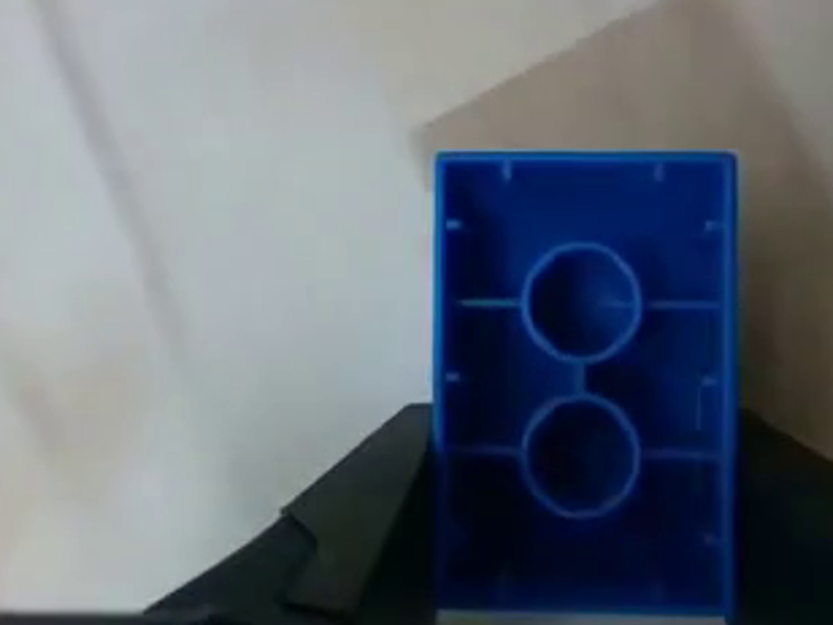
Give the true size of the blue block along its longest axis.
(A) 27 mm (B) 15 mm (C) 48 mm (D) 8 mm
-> C
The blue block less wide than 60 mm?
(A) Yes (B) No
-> A
